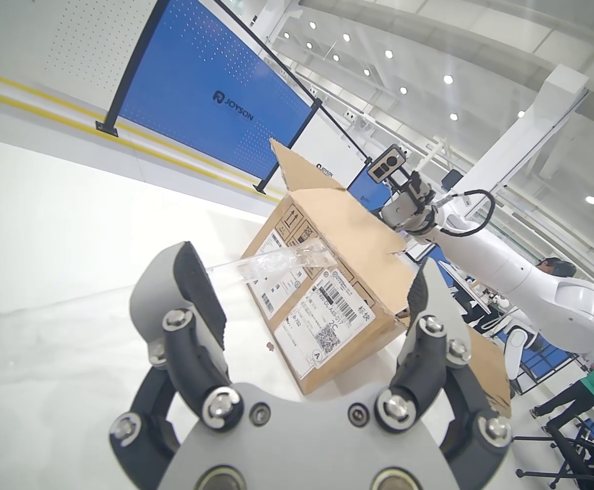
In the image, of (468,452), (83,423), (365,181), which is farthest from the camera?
(365,181)

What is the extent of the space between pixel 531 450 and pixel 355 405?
3.562 m

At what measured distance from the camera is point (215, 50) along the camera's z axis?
172.1cm

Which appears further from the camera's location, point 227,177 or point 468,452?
point 227,177

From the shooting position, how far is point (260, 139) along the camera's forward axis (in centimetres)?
240.3

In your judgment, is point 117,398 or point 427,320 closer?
point 427,320

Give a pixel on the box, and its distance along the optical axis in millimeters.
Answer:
(329,294), 296 millimeters

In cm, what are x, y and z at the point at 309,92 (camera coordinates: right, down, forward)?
(12.2, -154.9, 237.2)

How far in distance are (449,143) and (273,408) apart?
7.426 meters

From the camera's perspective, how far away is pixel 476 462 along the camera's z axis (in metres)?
0.057

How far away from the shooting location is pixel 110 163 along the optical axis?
1.463 m

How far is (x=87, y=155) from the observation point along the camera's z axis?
138.5 centimetres

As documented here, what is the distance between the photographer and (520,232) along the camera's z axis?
5.538 metres

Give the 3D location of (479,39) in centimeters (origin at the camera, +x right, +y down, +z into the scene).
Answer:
(331.8, -378.6, 382.9)

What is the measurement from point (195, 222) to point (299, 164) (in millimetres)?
223

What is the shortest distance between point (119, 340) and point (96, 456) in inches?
3.70

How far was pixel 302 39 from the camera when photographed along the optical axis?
6751 millimetres

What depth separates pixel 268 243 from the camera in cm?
37.5
